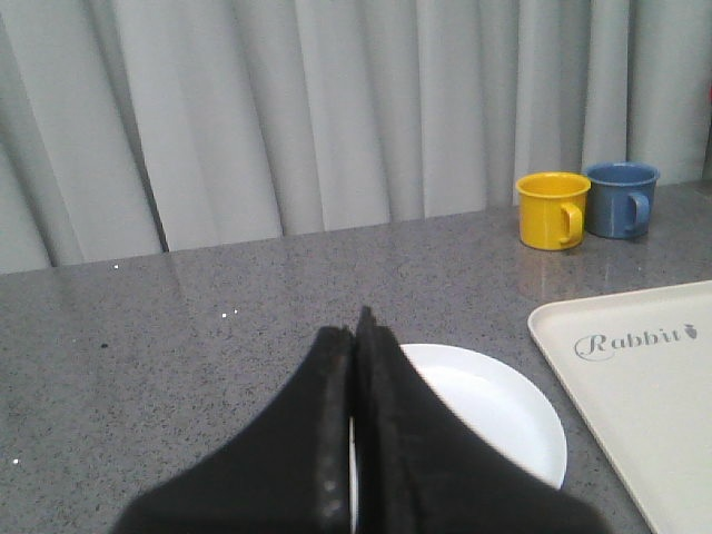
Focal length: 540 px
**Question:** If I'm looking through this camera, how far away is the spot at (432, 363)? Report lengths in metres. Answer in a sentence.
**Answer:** From where the picture was taken, the spot at (432, 363) is about 0.438 metres away.

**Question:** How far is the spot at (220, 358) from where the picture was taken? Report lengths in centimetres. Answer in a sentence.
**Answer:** The range from the camera to the spot at (220, 358) is 49.1 centimetres.

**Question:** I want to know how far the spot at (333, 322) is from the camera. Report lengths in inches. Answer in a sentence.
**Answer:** The distance from the camera to the spot at (333, 322) is 20.6 inches.

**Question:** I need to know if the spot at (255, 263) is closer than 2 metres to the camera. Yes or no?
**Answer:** Yes.

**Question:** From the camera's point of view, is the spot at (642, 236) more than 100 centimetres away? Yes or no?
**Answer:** No.

